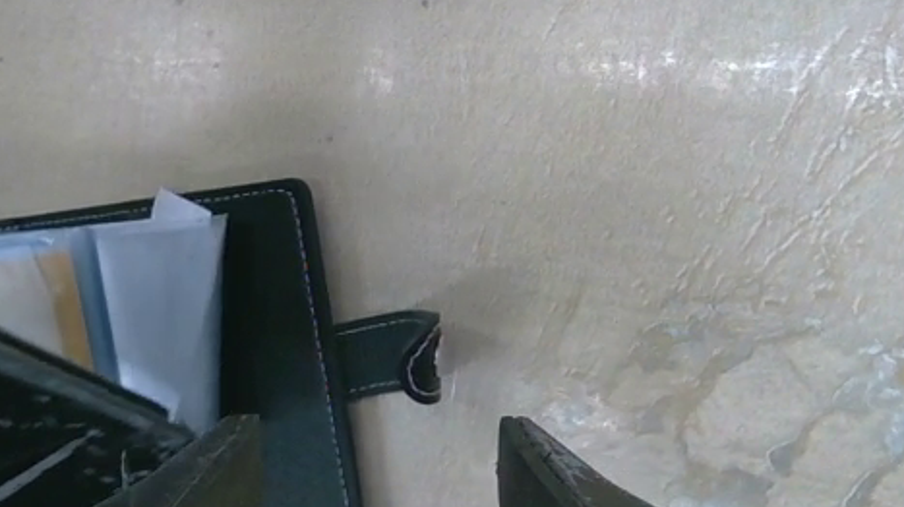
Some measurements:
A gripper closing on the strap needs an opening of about 27 mm.
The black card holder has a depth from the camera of 228 mm.
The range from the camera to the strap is 225 mm.
